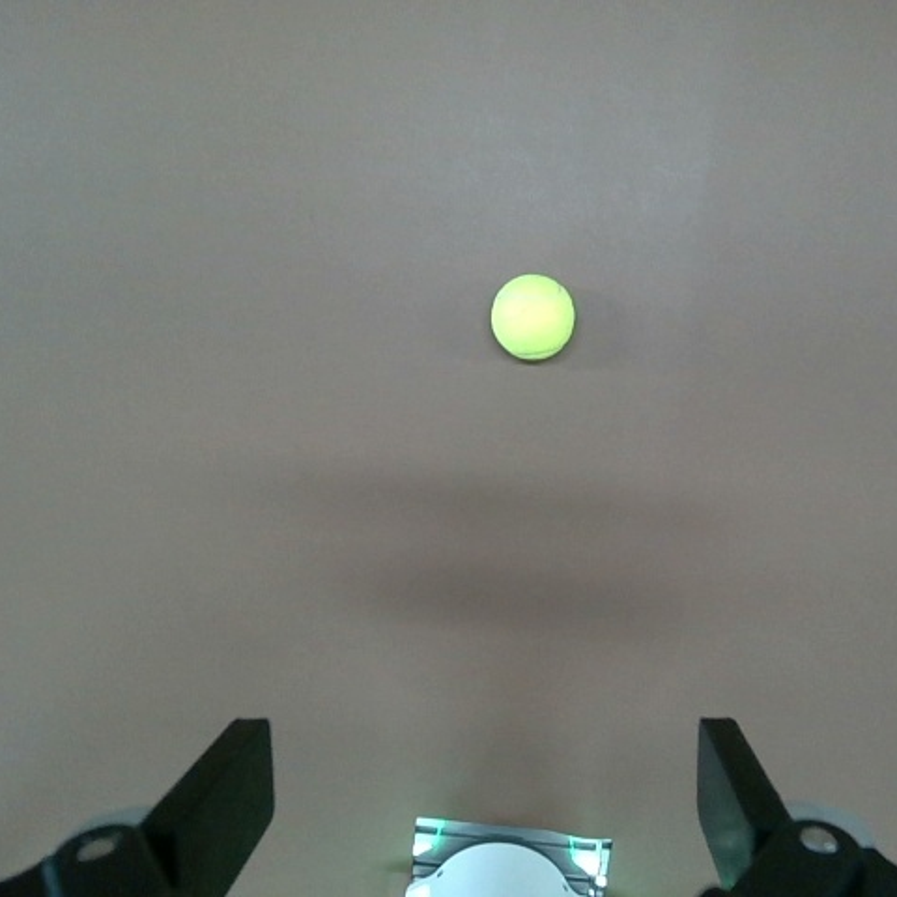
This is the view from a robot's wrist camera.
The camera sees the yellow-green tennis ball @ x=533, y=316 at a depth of 56 centimetres.
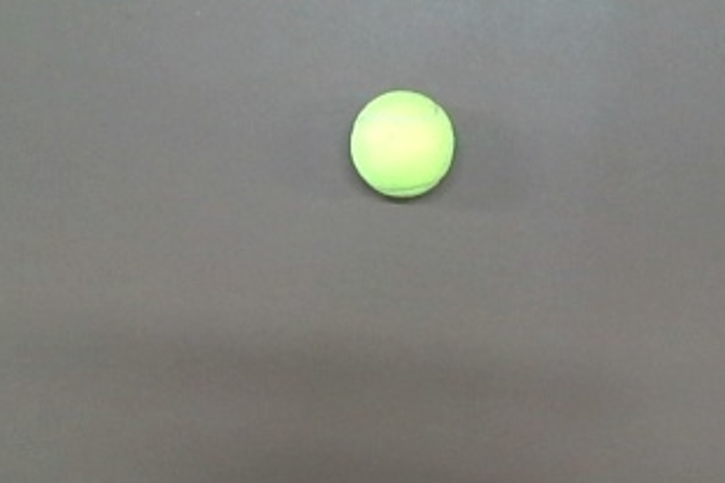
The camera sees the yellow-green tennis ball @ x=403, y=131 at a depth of 56 centimetres.
